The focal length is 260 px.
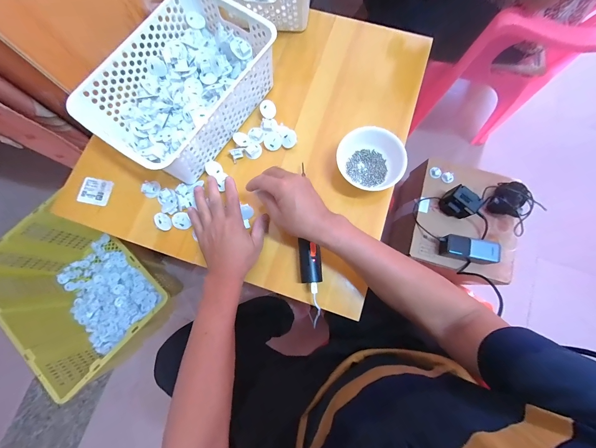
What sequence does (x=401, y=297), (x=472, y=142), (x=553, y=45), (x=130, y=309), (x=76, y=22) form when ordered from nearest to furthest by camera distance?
(x=401, y=297) < (x=76, y=22) < (x=553, y=45) < (x=130, y=309) < (x=472, y=142)

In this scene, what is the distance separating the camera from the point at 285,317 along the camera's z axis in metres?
0.74

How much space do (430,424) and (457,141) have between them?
1046 millimetres

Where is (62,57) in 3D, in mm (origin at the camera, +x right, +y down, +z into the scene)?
(-403, -285, 438)

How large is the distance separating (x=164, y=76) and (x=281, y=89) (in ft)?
0.73

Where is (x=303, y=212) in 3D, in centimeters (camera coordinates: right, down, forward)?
(0.8, -1.5, 35.4)

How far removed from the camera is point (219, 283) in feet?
1.24

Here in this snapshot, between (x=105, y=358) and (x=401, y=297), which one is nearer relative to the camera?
(x=401, y=297)

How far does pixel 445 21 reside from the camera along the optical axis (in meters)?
0.78

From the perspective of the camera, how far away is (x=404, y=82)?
0.52m

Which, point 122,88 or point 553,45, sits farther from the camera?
point 553,45

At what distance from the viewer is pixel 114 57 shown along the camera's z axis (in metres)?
0.42

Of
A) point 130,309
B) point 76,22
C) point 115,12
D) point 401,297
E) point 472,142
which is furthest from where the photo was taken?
point 472,142

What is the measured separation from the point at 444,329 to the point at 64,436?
1.18 m

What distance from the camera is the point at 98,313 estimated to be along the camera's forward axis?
81.6 centimetres

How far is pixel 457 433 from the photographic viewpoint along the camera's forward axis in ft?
0.76

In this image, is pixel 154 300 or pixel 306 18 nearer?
pixel 306 18

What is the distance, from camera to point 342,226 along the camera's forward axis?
1.196 feet

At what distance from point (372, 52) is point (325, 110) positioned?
0.17 meters

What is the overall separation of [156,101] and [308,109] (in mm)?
285

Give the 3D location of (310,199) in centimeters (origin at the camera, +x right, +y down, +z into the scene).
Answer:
(1.7, -3.5, 36.3)

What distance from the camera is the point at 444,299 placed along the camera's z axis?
0.33 m

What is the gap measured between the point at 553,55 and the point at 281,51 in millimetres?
699
